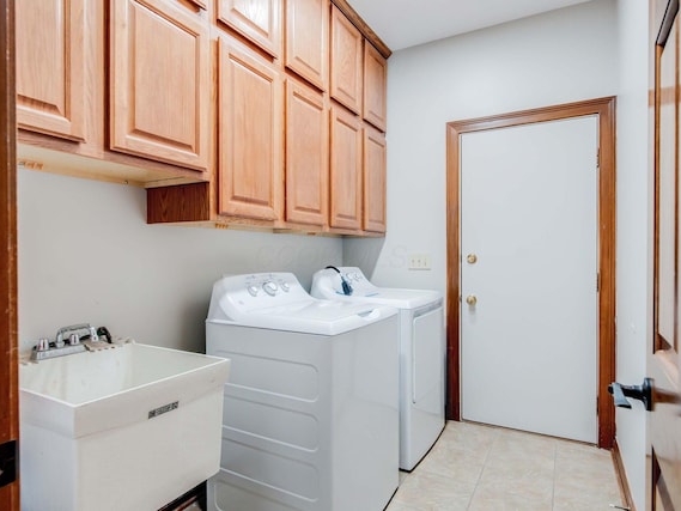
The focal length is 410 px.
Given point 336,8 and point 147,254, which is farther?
point 336,8

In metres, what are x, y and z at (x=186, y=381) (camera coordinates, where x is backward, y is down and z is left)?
(-1.05, 0.32, 0.40)

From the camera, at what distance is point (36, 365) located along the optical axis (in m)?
1.19

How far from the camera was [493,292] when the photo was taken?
2664 mm

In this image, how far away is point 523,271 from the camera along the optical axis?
2586 millimetres

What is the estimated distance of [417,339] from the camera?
2.25 metres

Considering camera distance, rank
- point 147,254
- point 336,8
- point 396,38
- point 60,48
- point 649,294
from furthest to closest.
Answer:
1. point 396,38
2. point 336,8
3. point 147,254
4. point 60,48
5. point 649,294

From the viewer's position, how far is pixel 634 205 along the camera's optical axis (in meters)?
1.70

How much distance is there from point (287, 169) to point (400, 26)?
1.41 m

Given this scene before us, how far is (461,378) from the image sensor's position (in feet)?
9.07

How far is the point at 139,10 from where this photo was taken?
1.24 m

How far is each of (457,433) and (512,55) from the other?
2.42 metres

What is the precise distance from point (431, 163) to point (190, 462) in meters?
2.38

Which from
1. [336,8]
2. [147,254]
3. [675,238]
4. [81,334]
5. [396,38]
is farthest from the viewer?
[396,38]

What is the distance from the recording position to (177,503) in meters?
1.12

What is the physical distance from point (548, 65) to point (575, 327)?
1597 mm

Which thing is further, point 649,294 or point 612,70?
point 612,70

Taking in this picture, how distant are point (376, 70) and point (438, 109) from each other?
51 centimetres

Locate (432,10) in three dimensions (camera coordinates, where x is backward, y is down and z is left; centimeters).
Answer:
(-246, -147, -55)

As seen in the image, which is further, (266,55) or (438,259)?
(438,259)

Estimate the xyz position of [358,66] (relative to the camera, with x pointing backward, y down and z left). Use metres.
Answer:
(-2.60, -1.20, -0.11)

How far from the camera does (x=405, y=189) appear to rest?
9.70ft

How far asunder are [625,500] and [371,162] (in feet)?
7.37
